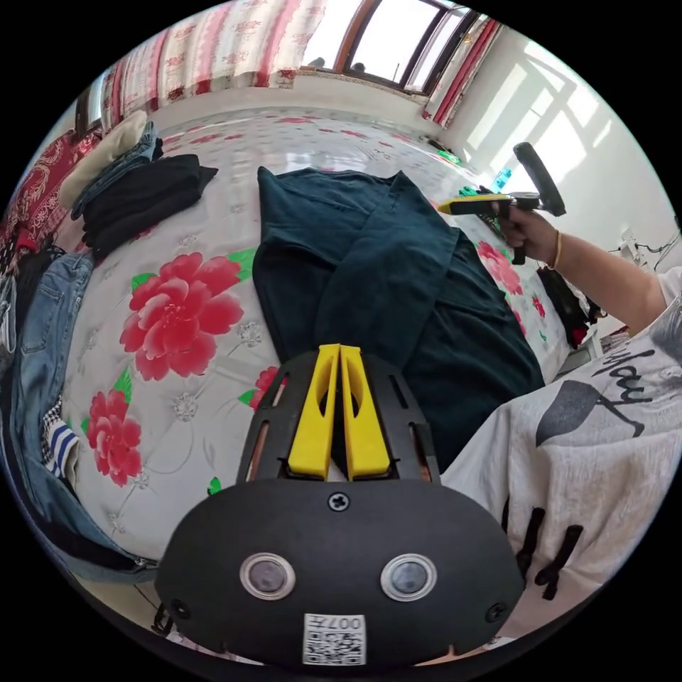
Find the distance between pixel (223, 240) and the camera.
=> 26.4 cm
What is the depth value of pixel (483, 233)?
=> 51.7 cm
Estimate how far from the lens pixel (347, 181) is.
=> 40.4 cm
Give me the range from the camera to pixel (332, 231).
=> 30.5 cm
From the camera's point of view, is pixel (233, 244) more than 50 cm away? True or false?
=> False
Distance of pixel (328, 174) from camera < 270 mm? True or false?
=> False
